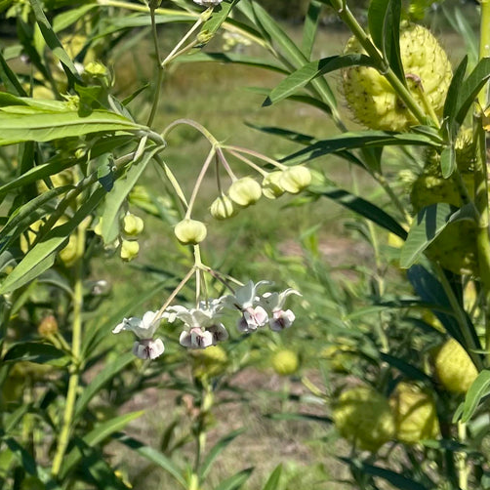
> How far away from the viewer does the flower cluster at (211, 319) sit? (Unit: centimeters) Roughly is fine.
50 cm
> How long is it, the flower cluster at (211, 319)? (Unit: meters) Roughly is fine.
0.07 m
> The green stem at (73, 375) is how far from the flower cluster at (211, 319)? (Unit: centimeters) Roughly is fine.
25 cm
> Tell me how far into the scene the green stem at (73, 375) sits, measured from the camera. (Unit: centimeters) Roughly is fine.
74 cm
